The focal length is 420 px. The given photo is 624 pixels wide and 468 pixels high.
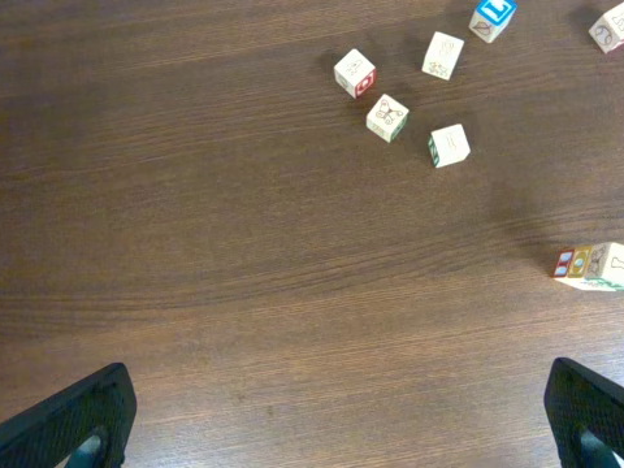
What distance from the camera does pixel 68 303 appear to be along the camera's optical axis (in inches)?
18.19

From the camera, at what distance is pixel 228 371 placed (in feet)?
1.409

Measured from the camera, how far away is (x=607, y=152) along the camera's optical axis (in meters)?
0.406

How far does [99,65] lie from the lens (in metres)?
0.495

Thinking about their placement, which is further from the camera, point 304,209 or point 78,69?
point 78,69

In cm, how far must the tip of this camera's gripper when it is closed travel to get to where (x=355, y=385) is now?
33.8

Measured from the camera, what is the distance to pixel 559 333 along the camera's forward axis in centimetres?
39.0

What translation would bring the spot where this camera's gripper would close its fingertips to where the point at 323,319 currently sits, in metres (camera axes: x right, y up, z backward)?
(0.006, -0.051, -0.329)

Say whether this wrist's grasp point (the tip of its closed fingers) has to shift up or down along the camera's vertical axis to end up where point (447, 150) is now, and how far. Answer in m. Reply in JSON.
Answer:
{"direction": "up", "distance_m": 0.115}

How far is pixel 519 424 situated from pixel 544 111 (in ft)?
1.032

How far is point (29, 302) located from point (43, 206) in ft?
0.342

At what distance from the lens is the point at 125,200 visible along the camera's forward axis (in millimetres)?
469

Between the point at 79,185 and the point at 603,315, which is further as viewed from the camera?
the point at 79,185

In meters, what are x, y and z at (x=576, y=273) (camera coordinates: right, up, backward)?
(0.233, -0.035, -0.353)

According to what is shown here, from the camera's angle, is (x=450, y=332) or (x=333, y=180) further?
(x=333, y=180)

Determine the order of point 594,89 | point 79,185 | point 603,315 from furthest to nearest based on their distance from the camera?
point 79,185
point 594,89
point 603,315

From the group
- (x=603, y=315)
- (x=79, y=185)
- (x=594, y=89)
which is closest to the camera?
(x=603, y=315)

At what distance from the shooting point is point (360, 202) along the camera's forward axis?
0.434 m

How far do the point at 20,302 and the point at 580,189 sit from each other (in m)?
0.596

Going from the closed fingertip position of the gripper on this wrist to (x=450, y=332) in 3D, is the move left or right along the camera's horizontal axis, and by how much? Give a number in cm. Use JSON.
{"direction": "right", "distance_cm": 13.0}

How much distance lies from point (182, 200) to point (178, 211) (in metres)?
0.012

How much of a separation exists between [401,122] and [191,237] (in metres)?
0.245

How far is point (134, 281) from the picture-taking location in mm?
455

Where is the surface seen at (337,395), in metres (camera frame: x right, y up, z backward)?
(0.025, -0.159, -0.412)

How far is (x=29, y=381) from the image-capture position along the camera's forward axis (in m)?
0.456

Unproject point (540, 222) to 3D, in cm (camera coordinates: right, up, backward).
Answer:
(22.9, 1.1, -40.6)

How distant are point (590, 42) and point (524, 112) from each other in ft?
0.349
